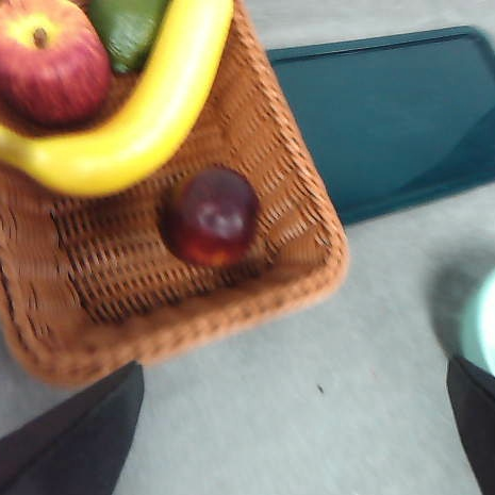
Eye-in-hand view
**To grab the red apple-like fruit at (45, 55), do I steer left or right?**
left

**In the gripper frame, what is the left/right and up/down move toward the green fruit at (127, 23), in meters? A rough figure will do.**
left: 0.11 meters; up: 0.10 meters

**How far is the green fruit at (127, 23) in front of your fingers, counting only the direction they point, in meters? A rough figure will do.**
0.25 meters

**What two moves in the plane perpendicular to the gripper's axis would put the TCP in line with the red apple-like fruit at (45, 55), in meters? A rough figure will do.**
left: 0.14 meters; up: 0.08 meters

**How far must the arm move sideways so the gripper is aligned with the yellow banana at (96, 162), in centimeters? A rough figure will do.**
left: 12 centimeters

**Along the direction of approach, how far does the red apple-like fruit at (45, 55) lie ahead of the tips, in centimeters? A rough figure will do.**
19 centimeters

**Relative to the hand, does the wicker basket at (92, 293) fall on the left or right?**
left

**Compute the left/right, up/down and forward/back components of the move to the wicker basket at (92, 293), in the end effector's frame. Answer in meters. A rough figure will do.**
left: 0.13 meters; down: 0.06 meters; forward: 0.17 meters

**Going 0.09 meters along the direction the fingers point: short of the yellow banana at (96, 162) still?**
yes

